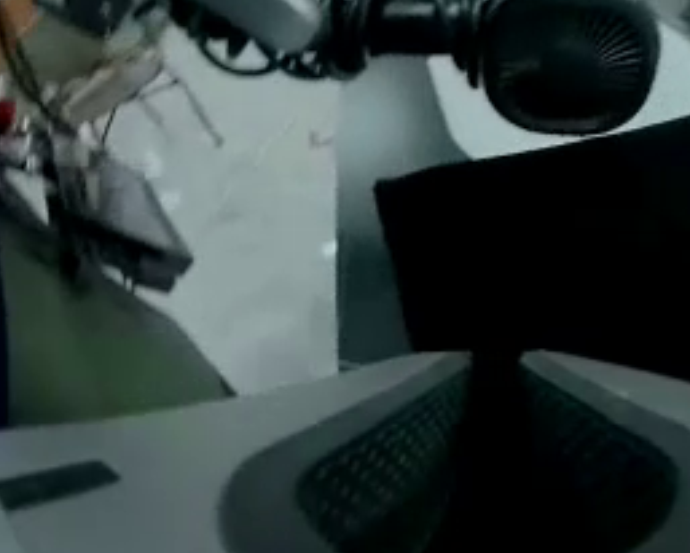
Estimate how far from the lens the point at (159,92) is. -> approx. 2.14m
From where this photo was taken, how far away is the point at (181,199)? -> approx. 1.59m
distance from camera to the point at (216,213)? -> approx. 1.50m
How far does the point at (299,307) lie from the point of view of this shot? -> approx. 1.23m
